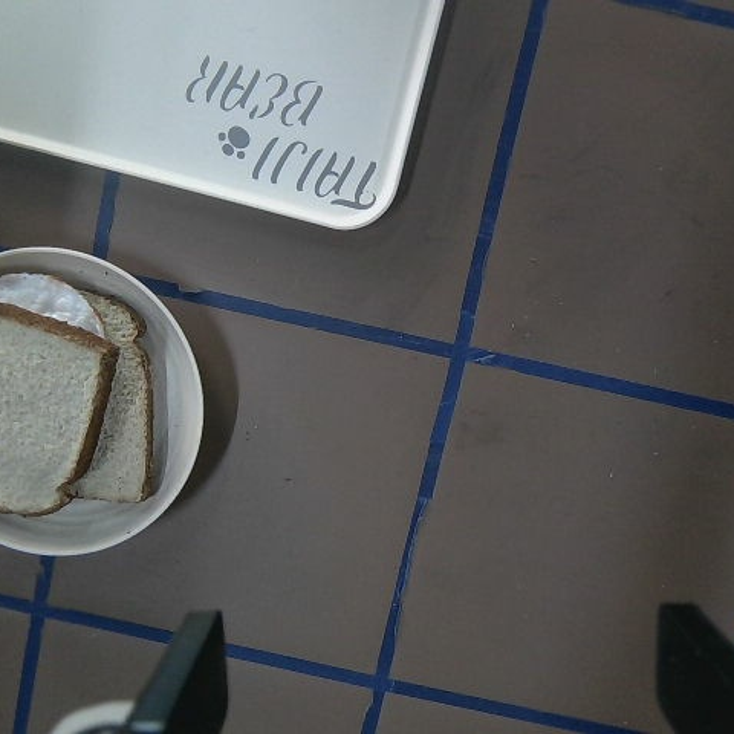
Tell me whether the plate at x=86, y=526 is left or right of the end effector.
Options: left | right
left
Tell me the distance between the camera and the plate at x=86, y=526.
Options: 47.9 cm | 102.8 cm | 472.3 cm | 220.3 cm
47.9 cm
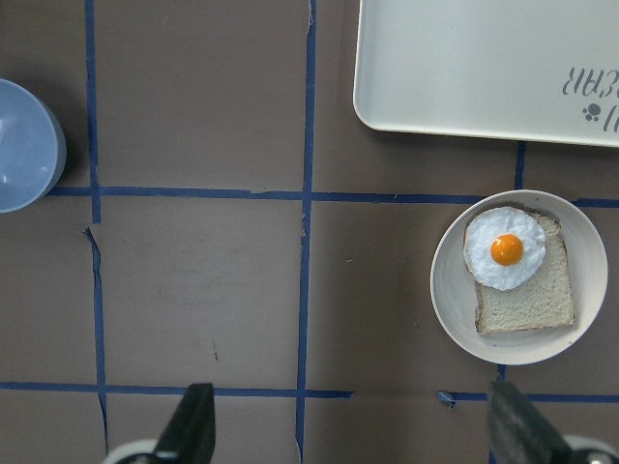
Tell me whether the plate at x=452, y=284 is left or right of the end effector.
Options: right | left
right
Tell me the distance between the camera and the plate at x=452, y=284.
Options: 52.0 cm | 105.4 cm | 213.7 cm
52.0 cm
